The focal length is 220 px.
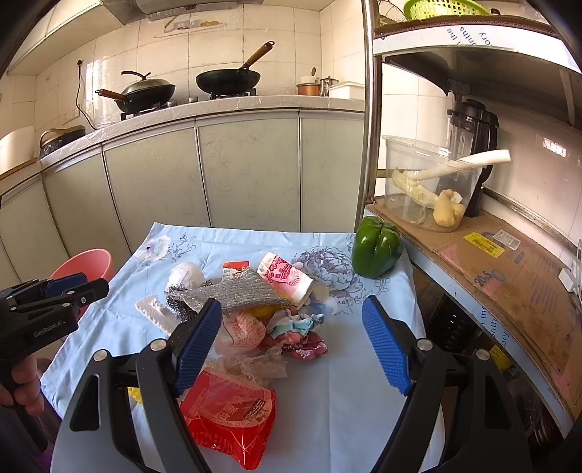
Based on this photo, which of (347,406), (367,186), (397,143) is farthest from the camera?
(367,186)

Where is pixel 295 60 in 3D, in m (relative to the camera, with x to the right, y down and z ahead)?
(0.027, -1.141, 1.089)

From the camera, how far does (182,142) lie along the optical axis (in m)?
0.686

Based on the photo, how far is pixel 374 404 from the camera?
0.167 m

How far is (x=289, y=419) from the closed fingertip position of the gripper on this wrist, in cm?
13.6

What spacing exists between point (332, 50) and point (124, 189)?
1.346 meters

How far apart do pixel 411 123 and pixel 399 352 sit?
2.975 feet

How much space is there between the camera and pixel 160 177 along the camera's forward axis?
28.18 inches

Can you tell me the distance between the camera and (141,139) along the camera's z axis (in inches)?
24.33

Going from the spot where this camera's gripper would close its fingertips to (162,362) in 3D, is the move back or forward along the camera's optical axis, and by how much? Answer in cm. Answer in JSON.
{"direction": "back", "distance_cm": 6.7}

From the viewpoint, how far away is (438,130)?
586mm

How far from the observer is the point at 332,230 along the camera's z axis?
1.116 meters

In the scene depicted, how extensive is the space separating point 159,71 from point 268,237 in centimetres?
130.0

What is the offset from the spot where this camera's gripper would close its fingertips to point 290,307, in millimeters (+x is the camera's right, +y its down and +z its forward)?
(-2, 39, 116)

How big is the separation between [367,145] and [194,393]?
50.6cm

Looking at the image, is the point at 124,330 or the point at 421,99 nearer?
the point at 124,330

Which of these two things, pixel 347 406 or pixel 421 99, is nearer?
pixel 347 406

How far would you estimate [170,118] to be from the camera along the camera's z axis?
0.615 meters

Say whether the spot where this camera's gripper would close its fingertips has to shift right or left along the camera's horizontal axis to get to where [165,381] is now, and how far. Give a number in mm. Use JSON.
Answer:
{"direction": "left", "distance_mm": 42}

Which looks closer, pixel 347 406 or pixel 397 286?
pixel 347 406

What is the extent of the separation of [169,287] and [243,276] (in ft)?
0.339

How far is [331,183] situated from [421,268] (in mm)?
697

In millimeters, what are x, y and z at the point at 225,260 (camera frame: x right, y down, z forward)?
(-114, 35, 375)

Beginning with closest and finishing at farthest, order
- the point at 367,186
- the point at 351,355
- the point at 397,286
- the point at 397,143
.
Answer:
the point at 351,355 → the point at 397,286 → the point at 397,143 → the point at 367,186

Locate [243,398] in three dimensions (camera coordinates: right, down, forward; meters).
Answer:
(-0.042, 0.137, 0.155)

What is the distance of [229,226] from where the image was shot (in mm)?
918

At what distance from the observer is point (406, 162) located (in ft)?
1.362
